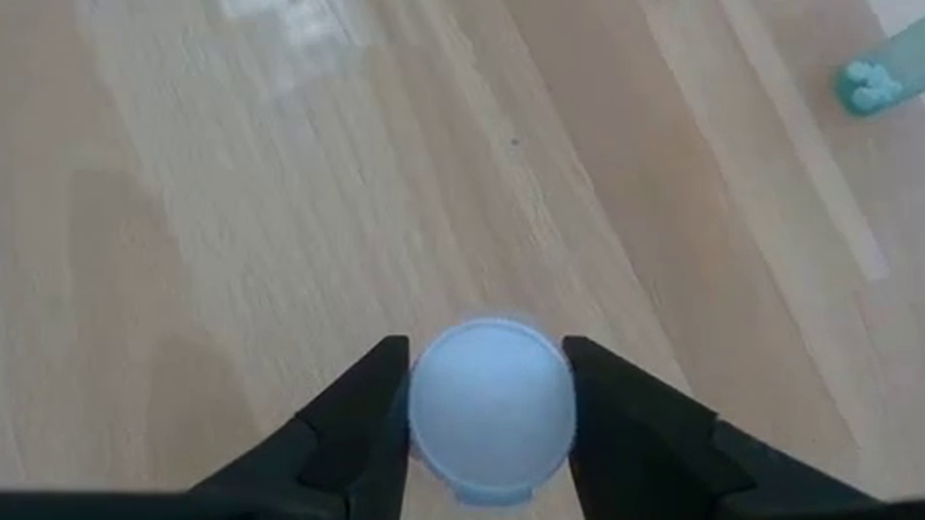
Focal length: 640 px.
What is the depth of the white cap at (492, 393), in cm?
9.6
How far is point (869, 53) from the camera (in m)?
0.237
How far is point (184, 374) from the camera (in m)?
0.152
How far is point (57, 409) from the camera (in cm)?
14.6
